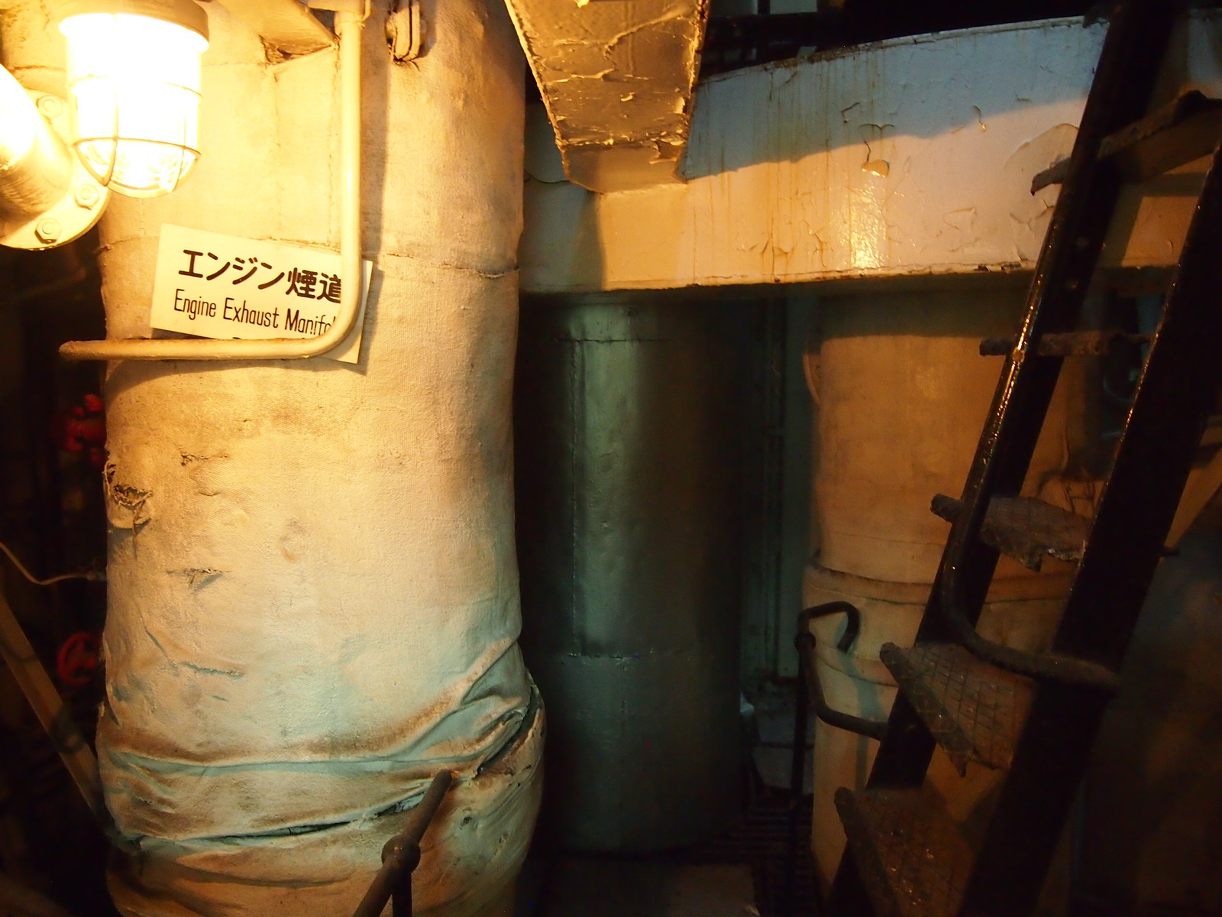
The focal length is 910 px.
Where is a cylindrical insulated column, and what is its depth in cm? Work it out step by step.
Pixel: (886, 516)
Edges: (828, 883), (935, 291)
Apparent size = sqrt((935 - 828)^2 + (883 - 291)^2) = 602 px
Actual size ≈ 158.8 cm
Depth = focal length * actual size / apparent size = 910 * 158.8 / 602 = 240.0 cm
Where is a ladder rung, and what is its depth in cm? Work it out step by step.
Pixel: (1066, 344)
Edges: (981, 348), (1149, 339)
Apparent size = sqrt((1149 - 981)^2 + (348 - 339)^2) = 168 px
Actual size ≈ 29.7 cm
Depth = focal length * actual size / apparent size = 910 * 29.7 / 168 = 160.9 cm
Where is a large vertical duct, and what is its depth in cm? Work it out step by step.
Pixel: (632, 564)
Edges: (627, 299), (641, 847)
Apparent size = sqrt((641 - 627)^2 + (847 - 299)^2) = 548 px
Actual size ≈ 173.8 cm
Depth = focal length * actual size / apparent size = 910 * 173.8 / 548 = 288.6 cm
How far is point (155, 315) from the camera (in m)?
1.586
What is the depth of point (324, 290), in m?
1.609
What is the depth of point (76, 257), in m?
2.415
